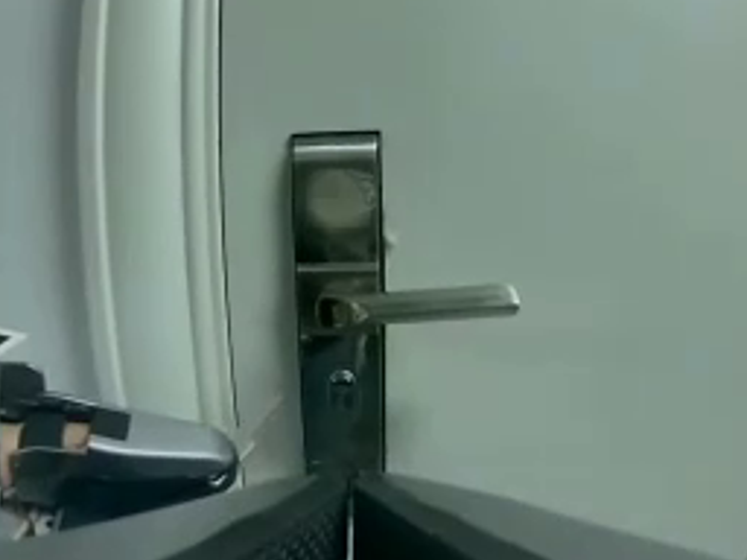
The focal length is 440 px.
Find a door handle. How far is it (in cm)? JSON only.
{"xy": [342, 304], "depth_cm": 31.7}
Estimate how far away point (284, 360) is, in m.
0.356
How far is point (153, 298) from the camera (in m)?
0.340
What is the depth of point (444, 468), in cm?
36.0
